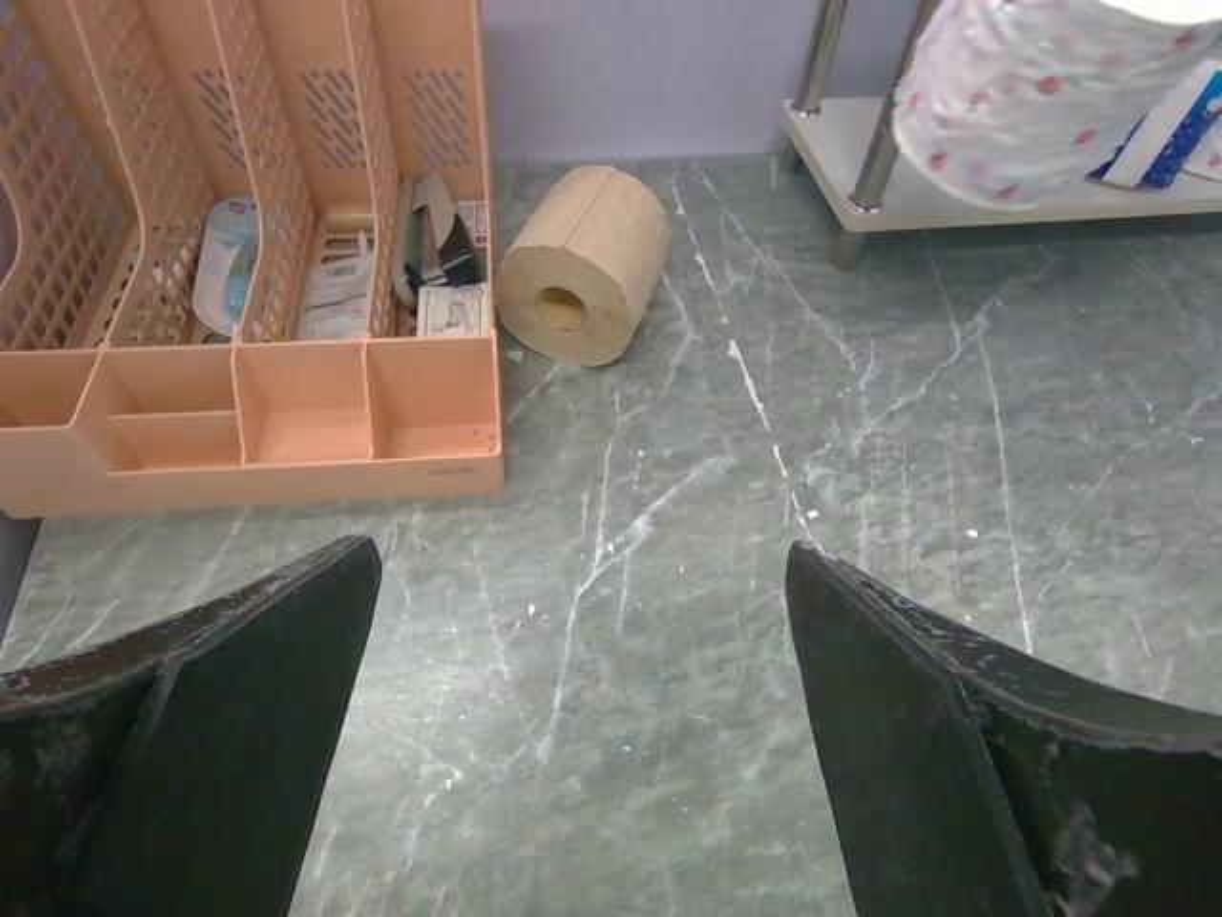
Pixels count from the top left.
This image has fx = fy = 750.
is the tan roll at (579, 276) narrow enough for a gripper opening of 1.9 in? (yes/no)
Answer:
No
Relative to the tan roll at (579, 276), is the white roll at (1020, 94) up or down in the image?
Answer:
up
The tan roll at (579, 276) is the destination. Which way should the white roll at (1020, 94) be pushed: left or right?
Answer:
left
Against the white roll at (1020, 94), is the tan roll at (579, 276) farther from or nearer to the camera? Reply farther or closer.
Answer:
farther
